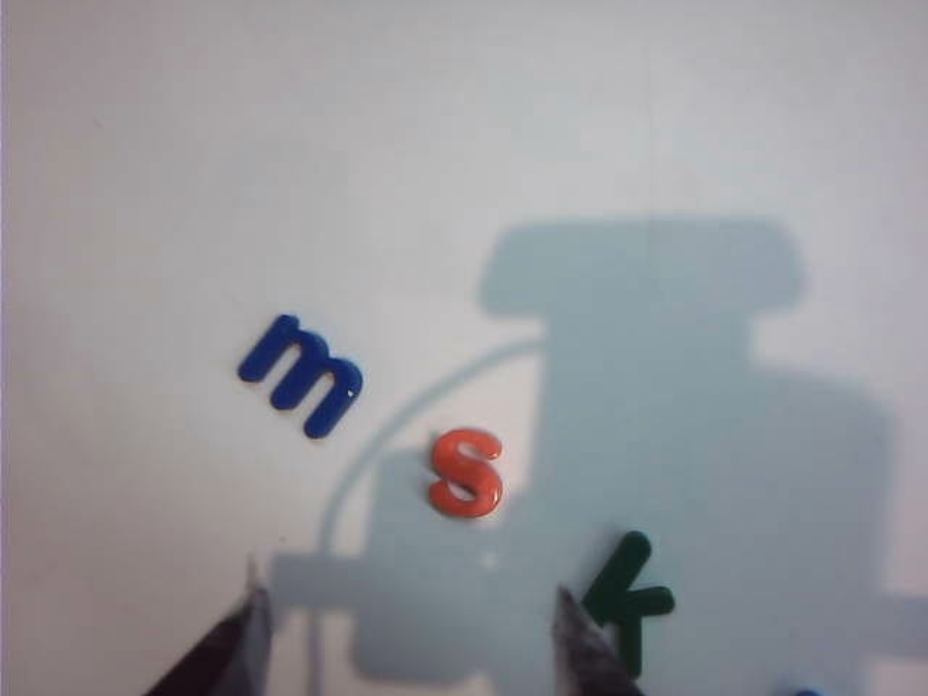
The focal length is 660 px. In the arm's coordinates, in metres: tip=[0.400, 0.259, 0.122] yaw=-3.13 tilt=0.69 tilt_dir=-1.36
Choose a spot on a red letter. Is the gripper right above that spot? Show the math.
Red letter: pixel (469, 471)
Going straight down, the gripper lands at: (492, 522)
Gap right in the image ≈ -0.007 m
Gap up in the image ≈ 0.013 m
Image right, in the arm's axes = (cos(yaw), sin(yaw)) = (cos(-3.13), sin(-3.13)) = (-1.000, -0.012)
Image up, in the arm's axes = (-sin(yaw), cos(yaw)) = (0.012, -1.000)
Move = gap right × image right + gap up × image up = -0.007 × (-1.000, -0.012) + 0.013 × (0.012, -1.000) = (0.007, -0.013) m
Target = tip + move = (0.400, 0.259) + (0.007, -0.013) = (0.407, 0.246) m
Distance to move = √(0.007² + (-0.013)²) = 0.015 m
Lined up (within 0.02 m)? 0.015 < 0.02, so yes
